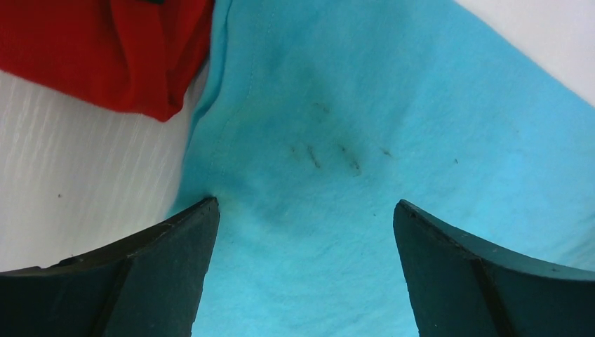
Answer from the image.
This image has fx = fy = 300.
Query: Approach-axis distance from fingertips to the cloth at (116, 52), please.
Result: approx. 0.7 centimeters
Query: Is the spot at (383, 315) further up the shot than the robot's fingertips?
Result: no
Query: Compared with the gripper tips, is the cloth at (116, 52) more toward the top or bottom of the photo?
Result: top
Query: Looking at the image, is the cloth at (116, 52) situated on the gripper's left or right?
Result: left
